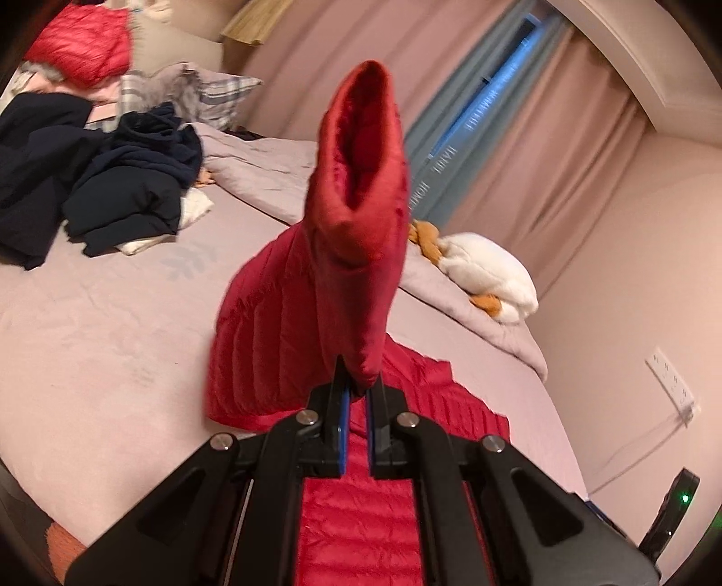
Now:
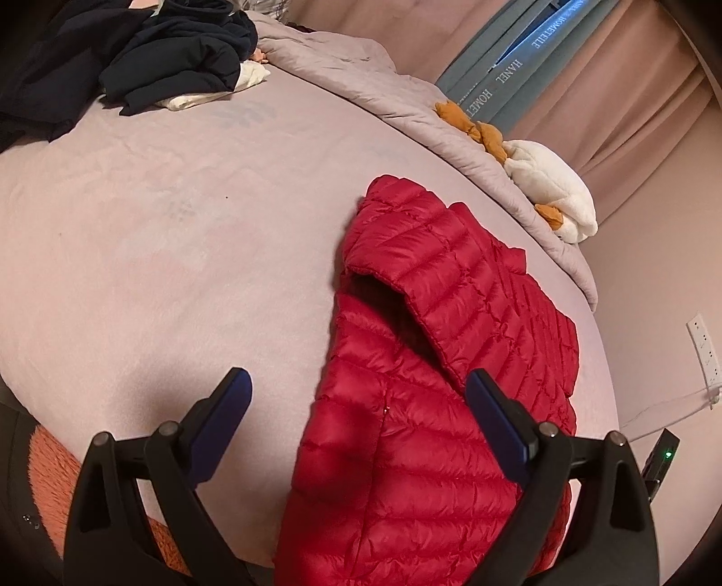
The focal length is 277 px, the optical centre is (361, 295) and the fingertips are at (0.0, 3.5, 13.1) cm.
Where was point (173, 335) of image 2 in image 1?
[156, 473]
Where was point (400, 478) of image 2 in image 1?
[321, 573]
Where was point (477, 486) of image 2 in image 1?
[391, 576]
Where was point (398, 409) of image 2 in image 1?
[316, 527]
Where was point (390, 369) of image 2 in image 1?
[308, 500]
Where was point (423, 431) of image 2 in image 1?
[338, 540]
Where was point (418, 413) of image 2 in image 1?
[332, 528]
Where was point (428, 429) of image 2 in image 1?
[341, 539]
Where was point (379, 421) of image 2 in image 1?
[302, 535]
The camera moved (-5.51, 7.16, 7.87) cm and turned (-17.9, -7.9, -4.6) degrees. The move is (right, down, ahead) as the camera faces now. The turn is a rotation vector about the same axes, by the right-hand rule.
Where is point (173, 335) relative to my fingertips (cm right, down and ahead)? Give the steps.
Same point in image 1: (156, 473)
Lens distortion: too large to triangulate
Estimated depth ≈ 15.8 cm
Right of the camera ≈ -12.9 cm
Down from the camera ≈ 2.7 cm
Offset = (right, down, depth) - fingertips = (-12.9, 2.7, 15.8) - (0.0, 3.5, 13.1) = (-12.9, -0.8, 2.7) cm
Between the fingers? no
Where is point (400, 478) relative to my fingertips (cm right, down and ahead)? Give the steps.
Same point in image 1: (321, 573)
Lens distortion: too large to triangulate
Estimated depth ≈ 15.7 cm
Right of the camera ≈ 2.6 cm
Down from the camera ≈ 12.4 cm
Offset = (right, down, depth) - fingertips = (2.6, 12.4, 15.7) - (0.0, 3.5, 13.1) = (2.6, 8.9, 2.6) cm
Between the fingers? no
